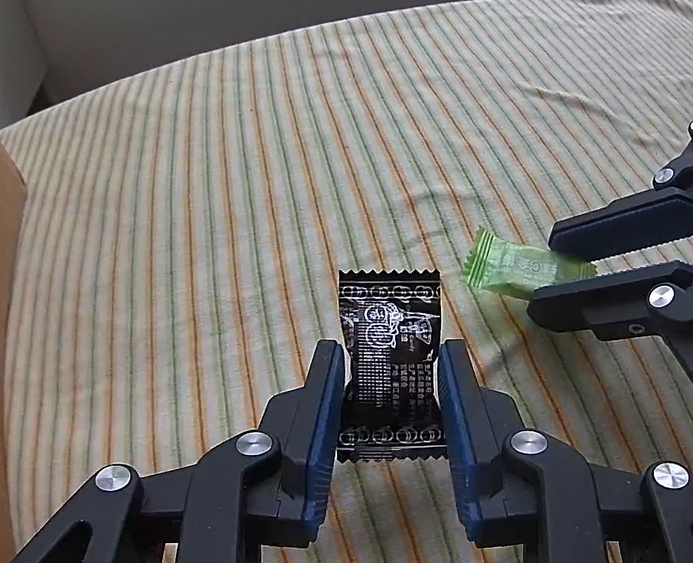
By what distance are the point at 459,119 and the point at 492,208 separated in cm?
5.8

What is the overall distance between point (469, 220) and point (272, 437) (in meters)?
0.130

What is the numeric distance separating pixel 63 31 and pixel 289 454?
0.752 m

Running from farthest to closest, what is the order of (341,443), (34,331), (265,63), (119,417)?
(265,63) > (34,331) > (119,417) > (341,443)

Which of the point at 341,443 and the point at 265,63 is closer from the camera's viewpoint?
the point at 341,443

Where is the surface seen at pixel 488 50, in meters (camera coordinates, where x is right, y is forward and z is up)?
(0.084, 0.248, 0.138)

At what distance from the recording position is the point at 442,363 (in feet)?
0.366

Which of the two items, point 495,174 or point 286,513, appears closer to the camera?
point 286,513

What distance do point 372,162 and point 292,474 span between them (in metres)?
0.156

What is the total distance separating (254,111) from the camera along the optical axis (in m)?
0.234

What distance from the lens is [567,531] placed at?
5.6 cm

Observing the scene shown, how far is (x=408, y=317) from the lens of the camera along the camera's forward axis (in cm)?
12.2

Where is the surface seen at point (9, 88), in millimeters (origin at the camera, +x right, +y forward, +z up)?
(-463, 476, 239)

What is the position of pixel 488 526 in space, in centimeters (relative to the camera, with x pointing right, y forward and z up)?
(2.2, 6.7, -4.1)

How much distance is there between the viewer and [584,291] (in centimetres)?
12.3

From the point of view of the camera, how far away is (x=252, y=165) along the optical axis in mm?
212

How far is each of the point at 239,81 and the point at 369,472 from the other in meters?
0.219

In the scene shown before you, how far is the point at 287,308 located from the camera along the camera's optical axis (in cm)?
17.0

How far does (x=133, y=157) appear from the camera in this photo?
225 mm

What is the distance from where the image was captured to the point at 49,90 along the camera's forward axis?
2.037 ft

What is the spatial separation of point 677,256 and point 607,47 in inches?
6.78

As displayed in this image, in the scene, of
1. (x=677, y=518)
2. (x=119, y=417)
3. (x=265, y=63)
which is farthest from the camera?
(x=265, y=63)

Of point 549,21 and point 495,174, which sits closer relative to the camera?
point 495,174
